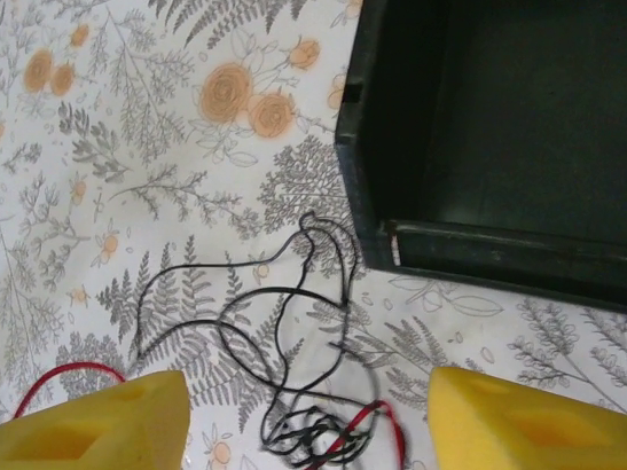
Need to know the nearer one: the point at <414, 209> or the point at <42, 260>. the point at <414, 209>
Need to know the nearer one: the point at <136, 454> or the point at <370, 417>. the point at <136, 454>
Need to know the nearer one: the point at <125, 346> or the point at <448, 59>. the point at <448, 59>
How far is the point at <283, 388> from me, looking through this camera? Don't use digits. twenty-three centimetres
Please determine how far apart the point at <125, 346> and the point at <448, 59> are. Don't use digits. twenty-five centimetres
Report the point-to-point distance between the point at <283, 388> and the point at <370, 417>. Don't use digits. five centimetres
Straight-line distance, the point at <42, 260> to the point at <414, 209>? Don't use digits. twenty-eight centimetres
